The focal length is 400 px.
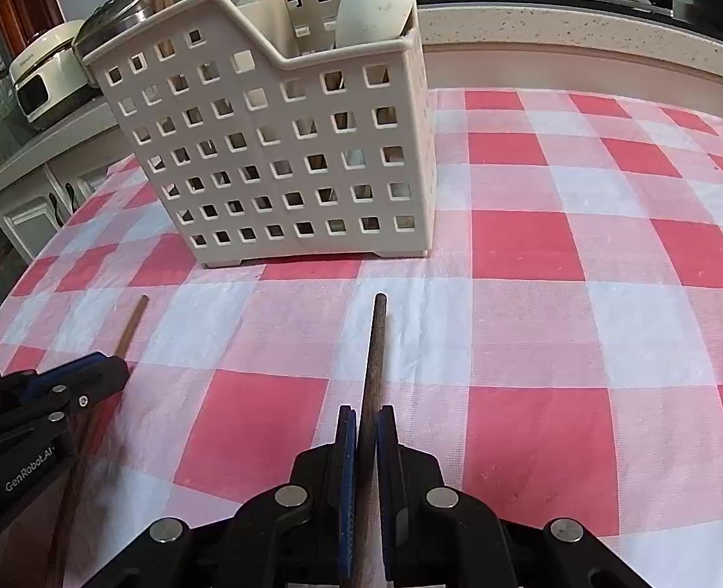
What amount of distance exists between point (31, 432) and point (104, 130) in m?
0.565

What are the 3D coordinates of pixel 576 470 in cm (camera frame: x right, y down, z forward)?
(7.4, 5.9, 11.2)

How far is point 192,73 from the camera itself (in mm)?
140

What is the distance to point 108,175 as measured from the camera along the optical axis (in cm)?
52.2

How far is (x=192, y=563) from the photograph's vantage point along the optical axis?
2.30 inches

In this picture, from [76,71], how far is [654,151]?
3.635 feet

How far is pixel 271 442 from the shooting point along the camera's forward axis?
14.5 cm

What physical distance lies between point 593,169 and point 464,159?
0.308 feet

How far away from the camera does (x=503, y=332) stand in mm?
159

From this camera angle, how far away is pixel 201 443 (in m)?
0.149

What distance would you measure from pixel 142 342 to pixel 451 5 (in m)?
0.422

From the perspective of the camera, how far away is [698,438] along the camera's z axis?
0.103 m

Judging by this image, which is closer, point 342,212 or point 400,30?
point 400,30

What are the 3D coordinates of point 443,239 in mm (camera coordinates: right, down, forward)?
(43, -29, 208)

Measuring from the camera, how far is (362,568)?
0.346 feet

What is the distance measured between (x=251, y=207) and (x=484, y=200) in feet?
0.440

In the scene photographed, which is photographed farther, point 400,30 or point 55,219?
point 55,219

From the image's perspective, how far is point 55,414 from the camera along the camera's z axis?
0.114 m

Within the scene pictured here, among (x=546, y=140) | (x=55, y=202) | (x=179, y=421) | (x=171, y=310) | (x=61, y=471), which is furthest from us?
(x=55, y=202)

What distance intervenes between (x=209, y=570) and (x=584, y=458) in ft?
0.397

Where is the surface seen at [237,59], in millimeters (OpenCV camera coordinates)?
(-49, -95, 134)

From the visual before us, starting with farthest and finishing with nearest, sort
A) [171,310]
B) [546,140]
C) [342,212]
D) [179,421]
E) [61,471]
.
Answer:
[546,140]
[171,310]
[342,212]
[179,421]
[61,471]

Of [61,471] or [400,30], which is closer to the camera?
[61,471]
